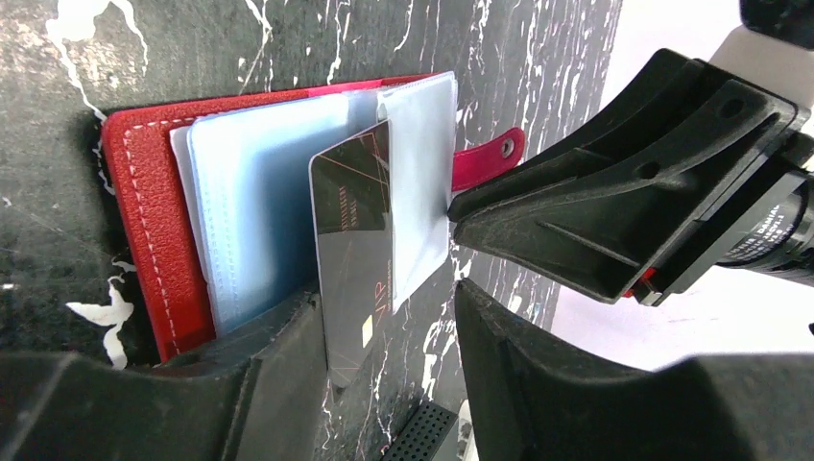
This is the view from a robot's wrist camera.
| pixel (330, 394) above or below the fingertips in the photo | Below |
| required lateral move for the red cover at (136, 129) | Left |
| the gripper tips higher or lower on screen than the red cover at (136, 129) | Lower |
